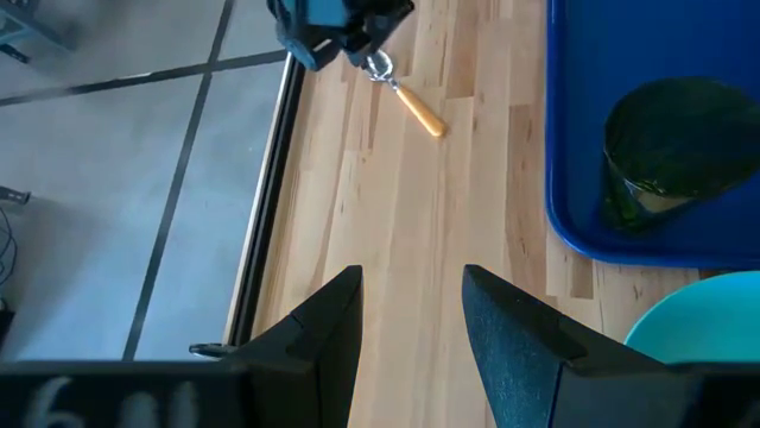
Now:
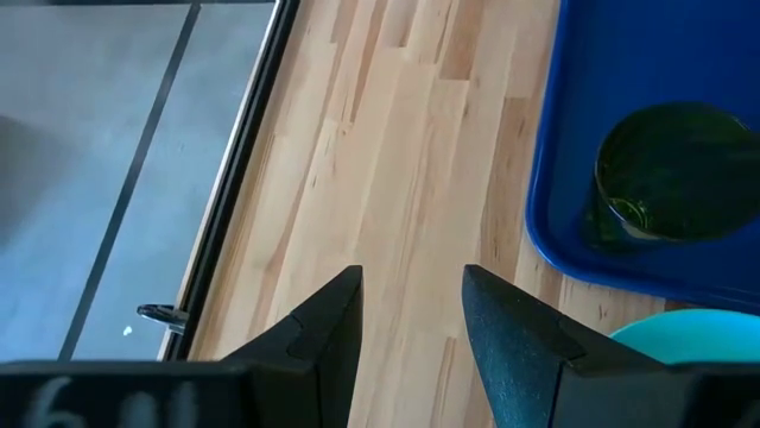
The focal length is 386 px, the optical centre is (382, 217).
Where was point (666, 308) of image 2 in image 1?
[701, 277]
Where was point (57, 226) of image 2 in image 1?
[94, 295]
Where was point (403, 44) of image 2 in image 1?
[408, 73]
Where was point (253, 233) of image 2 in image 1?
[290, 264]
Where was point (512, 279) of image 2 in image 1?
[544, 274]
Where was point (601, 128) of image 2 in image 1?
[605, 121]
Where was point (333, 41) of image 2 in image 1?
[343, 80]
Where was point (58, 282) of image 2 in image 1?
[98, 349]
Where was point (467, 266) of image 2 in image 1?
on the gripper
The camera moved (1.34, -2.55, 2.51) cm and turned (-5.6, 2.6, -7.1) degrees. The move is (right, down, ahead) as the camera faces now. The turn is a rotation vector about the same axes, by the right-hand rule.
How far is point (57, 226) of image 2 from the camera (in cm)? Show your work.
Same point in image 1: (94, 295)
Lens distortion: small
Corrected for the turn = (94, 295) rotated by (5.6, -2.6, 7.1) degrees = (64, 221)
Disparity in x = 64 − 57 = 7 px, too small to triangulate
Depth by eye ≈ 186.9 cm
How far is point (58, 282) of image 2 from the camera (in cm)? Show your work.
Same point in image 1: (98, 349)
Lens distortion: small
Corrected for the turn = (98, 349) rotated by (5.6, -2.6, 7.1) degrees = (65, 275)
Disparity in x = 65 − 58 = 7 px, too small to triangulate
Depth by eye ≈ 177.5 cm
